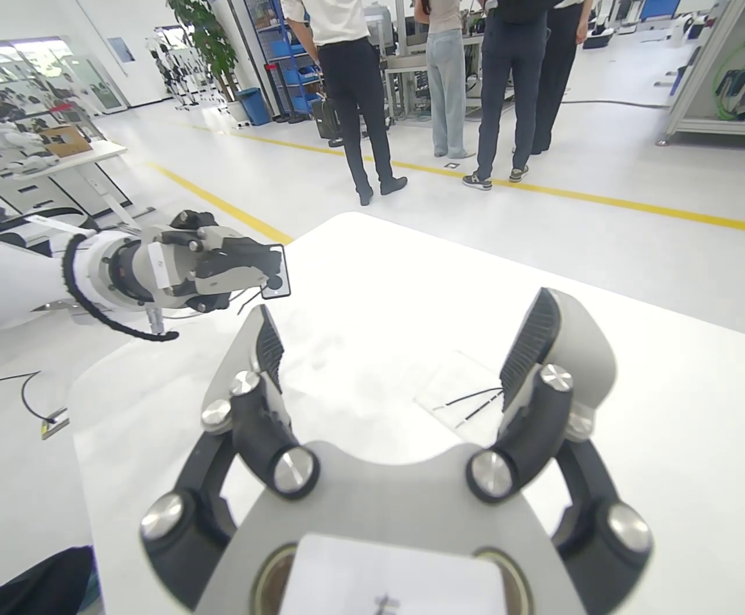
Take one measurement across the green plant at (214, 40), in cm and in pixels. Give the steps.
True span ≈ 49.8 cm
Endpoints: (198, 51), (225, 34)
Span in pixels = √((225 - 198)² + (51 - 34)²) = 32 px
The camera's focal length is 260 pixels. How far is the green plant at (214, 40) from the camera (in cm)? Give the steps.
Depth = focal length × true span / span in pixels = 260 × 49.8 / 32 = 404.6 cm
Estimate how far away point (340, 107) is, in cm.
174.6
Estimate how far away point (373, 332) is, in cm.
39.8
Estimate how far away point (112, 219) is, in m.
2.507
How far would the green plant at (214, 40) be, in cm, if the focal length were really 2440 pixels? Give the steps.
Depth = focal length × true span / span in pixels = 2440 × 49.8 / 32 = 3797.2 cm
